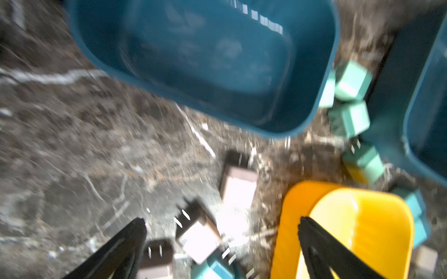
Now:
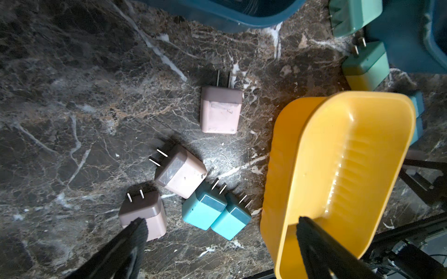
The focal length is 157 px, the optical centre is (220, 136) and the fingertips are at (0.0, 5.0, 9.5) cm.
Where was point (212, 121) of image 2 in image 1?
[231, 193]
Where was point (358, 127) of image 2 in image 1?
[362, 218]
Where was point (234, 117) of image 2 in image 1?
[249, 192]
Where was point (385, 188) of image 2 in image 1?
out of view
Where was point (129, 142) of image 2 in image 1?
[160, 200]
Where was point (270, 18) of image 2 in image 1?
[284, 135]
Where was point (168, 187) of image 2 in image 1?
[185, 248]
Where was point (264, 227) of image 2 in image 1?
out of view
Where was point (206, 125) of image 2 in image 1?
[225, 195]
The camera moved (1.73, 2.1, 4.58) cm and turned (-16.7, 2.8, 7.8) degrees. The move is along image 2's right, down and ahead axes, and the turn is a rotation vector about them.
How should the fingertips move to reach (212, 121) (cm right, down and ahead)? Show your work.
Match in image 1: (231, 193)
Lens distortion: small, but non-square pixels can throw off triangulation
Estimated depth ≈ 16.1 cm
Right of the camera = (x − centre x) × depth / focal length = (212 − 220) × 16.1 / 157 = -0.8 cm
Down from the camera = (y − centre y) × depth / focal length = (121 − 136) × 16.1 / 157 = -1.5 cm
From the fingertips = (right, down, depth) − fingertips = (-0.8, -1.5, 16.1) − (0.0, 5.0, 9.5) = (-0.8, -6.5, 6.6) cm
If I closed now, would that point be between the fingertips? no
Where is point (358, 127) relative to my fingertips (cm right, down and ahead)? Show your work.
Match in image 1: (362, 218)
Lens distortion: small, but non-square pixels can throw off triangulation
Estimated depth ≈ 23.2 cm
Right of the camera ≈ 20.5 cm
Down from the camera ≈ -1.2 cm
From the fingertips = (right, down, depth) − fingertips = (20.5, -1.2, 23.2) − (0.0, 5.0, 9.5) = (20.5, -6.2, 13.7) cm
If I closed now, would that point be between the fingertips? no
